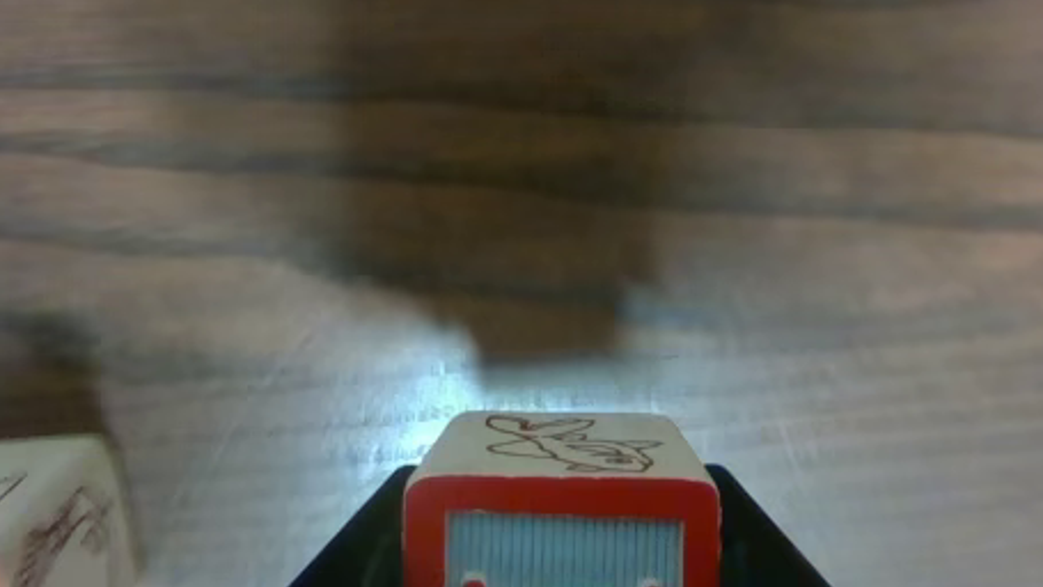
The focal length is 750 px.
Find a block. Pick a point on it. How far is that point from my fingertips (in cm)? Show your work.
Where the fingertips would meet: at (538, 512), depth ~ 9.5 cm
Block: at (558, 501), depth ~ 7.1 cm
Ahead = object depth - fingertip depth = 7.1 - 9.5 = -2.4 cm
Right of the fingertips ~ 0.2 cm
Down from the fingertips ~ -1.0 cm
Straight-line distance = sqrt(ahead**2 + right**2 + down**2) = sqrt((-2.4)**2 + 0.2**2 + (-1.0)**2) = 2.6 cm
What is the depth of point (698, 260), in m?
0.12
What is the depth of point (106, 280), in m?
0.12
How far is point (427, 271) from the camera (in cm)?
11.8
